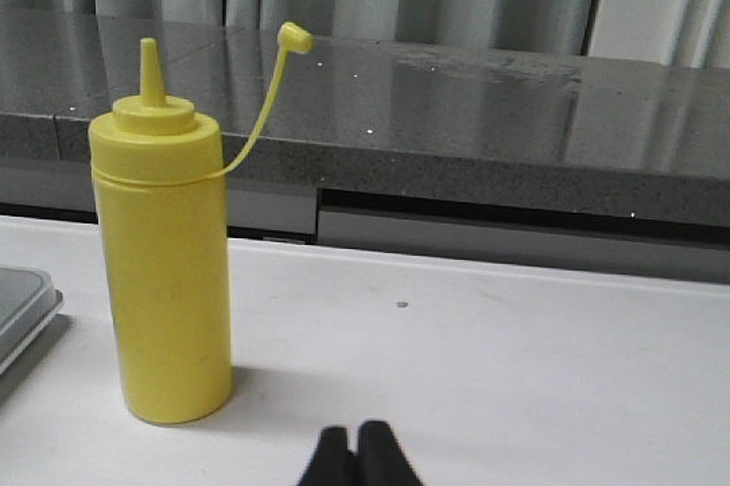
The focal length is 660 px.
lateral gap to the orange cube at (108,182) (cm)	Not found
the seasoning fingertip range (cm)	22.9
